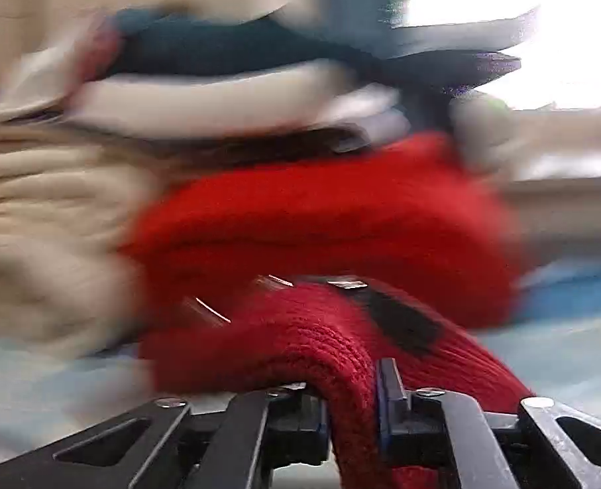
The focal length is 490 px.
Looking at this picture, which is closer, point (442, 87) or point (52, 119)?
point (442, 87)

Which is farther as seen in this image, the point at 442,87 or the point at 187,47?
the point at 187,47

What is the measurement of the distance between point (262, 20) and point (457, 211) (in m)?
0.517

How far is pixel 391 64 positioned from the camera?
0.747 metres

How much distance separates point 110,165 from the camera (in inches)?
31.51

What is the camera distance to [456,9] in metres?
1.711

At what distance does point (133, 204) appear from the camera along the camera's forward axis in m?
0.778

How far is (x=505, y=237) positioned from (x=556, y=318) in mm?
130

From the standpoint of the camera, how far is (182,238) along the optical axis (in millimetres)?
665

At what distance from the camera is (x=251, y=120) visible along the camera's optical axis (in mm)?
722

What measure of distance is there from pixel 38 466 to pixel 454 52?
75.2 centimetres

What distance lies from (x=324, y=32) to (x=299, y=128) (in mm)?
220

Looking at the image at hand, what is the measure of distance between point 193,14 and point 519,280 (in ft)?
3.276

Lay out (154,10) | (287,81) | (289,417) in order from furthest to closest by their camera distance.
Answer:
(154,10)
(287,81)
(289,417)

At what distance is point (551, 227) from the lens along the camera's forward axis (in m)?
0.989

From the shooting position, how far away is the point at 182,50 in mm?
864

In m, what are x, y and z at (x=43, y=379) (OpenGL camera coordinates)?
(-0.415, -0.210, -0.695)

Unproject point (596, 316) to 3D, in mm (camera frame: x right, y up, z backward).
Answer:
(382, -94, -558)

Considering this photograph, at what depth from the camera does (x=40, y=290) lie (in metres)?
0.805

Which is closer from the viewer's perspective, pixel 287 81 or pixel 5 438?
pixel 5 438

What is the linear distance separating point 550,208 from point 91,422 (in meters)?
0.964

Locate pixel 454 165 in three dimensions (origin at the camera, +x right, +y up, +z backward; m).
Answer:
(0.234, 0.122, -0.727)

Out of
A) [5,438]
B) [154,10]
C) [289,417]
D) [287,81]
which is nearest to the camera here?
[289,417]
